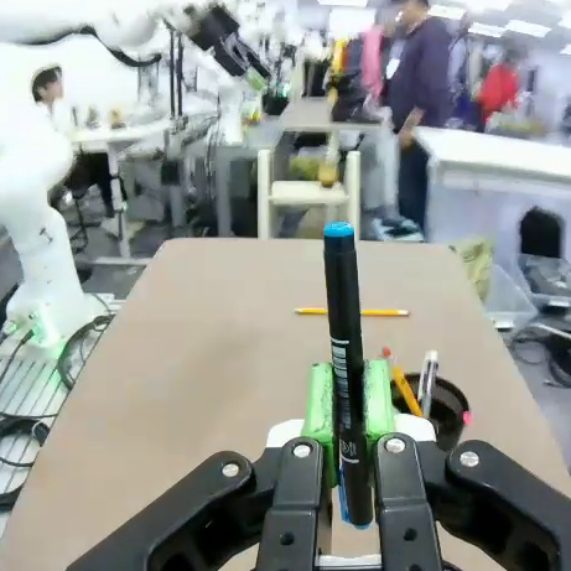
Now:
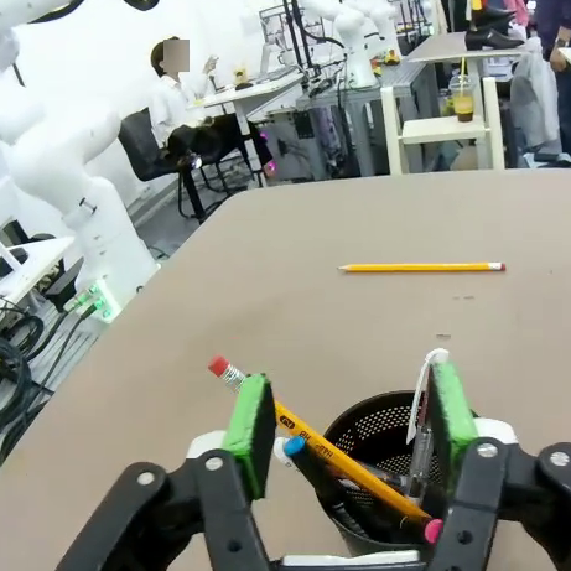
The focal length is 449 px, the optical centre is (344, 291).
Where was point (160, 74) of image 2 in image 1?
[37, 101]
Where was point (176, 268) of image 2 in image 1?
[141, 302]
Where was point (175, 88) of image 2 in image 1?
[47, 117]
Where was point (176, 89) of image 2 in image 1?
[48, 119]
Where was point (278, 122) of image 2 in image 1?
[137, 163]
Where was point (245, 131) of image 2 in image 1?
[113, 171]
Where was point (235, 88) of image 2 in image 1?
[110, 127]
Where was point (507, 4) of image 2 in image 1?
[365, 75]
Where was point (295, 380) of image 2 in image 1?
[290, 386]
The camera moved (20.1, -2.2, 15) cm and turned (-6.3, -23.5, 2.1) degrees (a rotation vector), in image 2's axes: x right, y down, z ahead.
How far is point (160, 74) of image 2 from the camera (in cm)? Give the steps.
In image 1: (37, 101)
Lens distortion: too large to triangulate
Estimated depth ≈ 237.5 cm
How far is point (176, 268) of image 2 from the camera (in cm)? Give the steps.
In image 1: (141, 302)
Lens distortion: too large to triangulate
Estimated depth ≈ 59.7 cm
